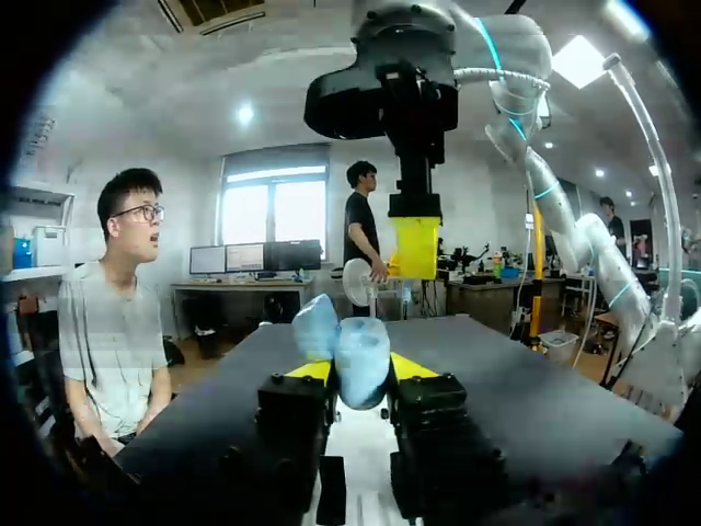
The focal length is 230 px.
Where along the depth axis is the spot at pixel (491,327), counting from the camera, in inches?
56.7
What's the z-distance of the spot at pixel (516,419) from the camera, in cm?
19.4
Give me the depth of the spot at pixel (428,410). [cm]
7.2
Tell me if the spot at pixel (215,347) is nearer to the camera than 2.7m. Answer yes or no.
Yes.
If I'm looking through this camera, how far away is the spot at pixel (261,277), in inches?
90.8
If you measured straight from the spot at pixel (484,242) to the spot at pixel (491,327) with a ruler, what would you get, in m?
1.651
